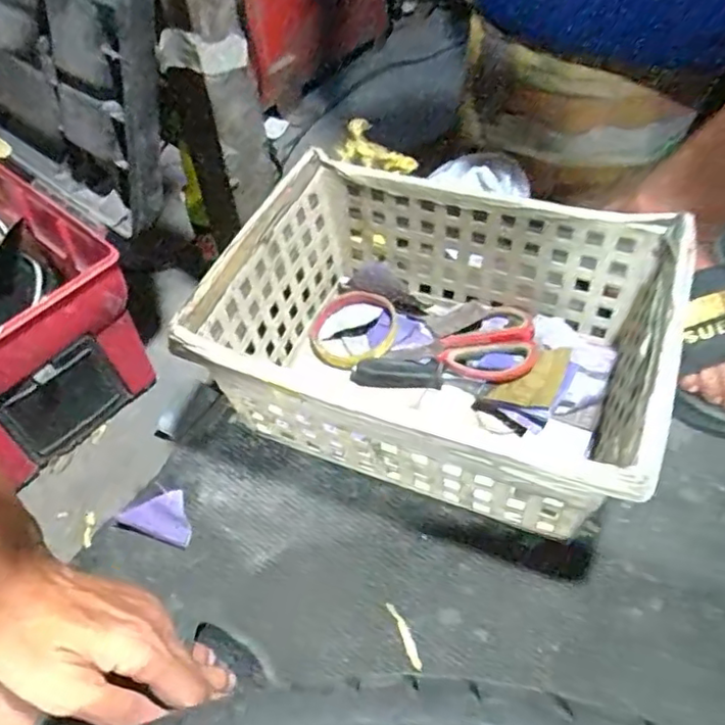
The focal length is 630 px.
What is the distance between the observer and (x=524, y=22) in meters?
0.597

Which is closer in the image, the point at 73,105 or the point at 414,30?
the point at 73,105

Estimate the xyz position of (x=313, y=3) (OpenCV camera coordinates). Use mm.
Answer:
(-77, -570, 1001)

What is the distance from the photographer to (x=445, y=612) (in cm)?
45.5

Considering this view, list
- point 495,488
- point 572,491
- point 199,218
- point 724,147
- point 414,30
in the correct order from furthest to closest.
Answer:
point 414,30, point 199,218, point 724,147, point 495,488, point 572,491

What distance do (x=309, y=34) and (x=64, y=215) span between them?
651 millimetres

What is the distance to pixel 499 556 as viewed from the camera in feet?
1.571

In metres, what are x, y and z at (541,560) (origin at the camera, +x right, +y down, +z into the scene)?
(0.134, 0.148, 0.472)

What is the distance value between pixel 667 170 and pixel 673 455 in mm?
246

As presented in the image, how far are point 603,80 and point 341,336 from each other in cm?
35.0

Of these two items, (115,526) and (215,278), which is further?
(115,526)

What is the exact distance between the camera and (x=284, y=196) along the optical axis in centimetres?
52.5

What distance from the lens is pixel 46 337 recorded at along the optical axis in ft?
1.635

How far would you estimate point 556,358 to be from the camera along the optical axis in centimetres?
54.6

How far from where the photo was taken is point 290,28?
3.297 ft

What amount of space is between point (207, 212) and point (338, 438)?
0.894ft

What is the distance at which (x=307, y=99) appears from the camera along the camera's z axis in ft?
3.223

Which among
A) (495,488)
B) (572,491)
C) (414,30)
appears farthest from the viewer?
(414,30)

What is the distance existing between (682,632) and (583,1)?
1.644 feet

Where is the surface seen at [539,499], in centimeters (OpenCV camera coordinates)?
(12.0, 9.3, 42.8)

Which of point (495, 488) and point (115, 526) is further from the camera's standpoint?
point (115, 526)

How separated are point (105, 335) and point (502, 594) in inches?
15.22

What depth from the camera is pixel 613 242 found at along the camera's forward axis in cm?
50.2
